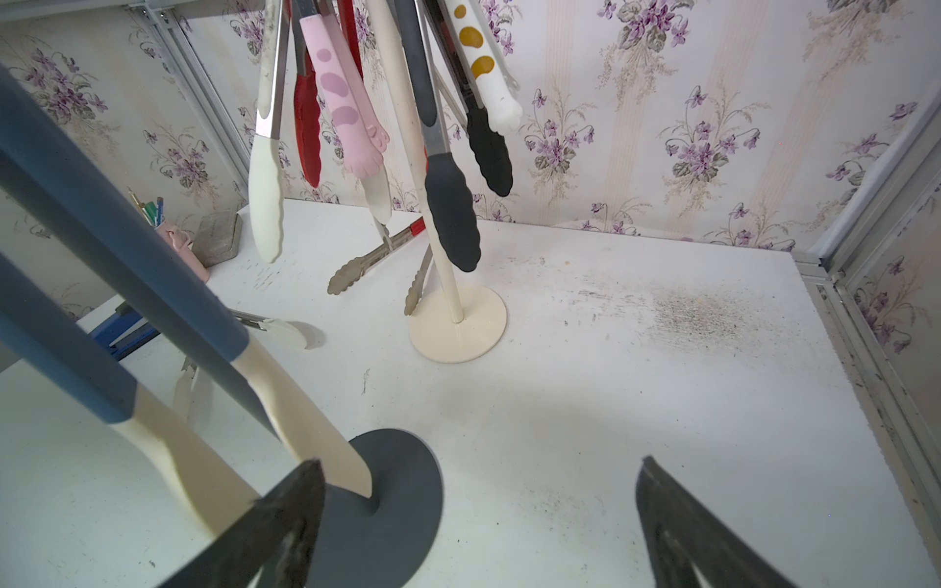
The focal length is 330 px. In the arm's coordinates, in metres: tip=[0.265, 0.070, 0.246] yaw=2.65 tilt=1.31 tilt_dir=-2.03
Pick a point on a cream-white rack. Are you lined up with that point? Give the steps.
Cream-white rack: pixel (477, 339)
Where the gripper would land if lowered vertically: below the image
Offset right in the image ≈ -0.025 m
Offset up in the image ≈ 0.251 m
Image right, in the arm's axes = (cos(yaw), sin(yaw)) = (cos(2.65), sin(2.65)) = (-0.882, 0.472)
Image up, in the arm's axes = (-sin(yaw), cos(yaw)) = (-0.472, -0.882)
Move = offset right × image right + offset up × image up = -0.025 × (-0.882, 0.472) + 0.251 × (-0.472, -0.882) = (-0.096, -0.233) m
Target = tip + move = (0.265, 0.070) + (-0.096, -0.233) = (0.169, -0.163) m
Length of the move = √((-0.096)² + (-0.233)²) = 0.252 m
Lined up (within 0.02 m)? 0.252 ≥ 0.02, so no
